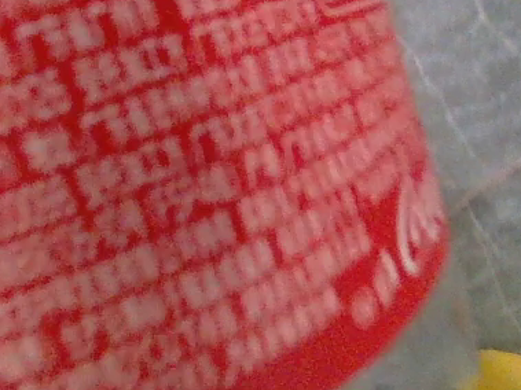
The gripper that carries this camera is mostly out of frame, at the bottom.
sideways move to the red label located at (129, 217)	left: 14 mm
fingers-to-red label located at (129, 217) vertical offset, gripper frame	up: 44 mm
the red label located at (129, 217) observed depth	55 mm
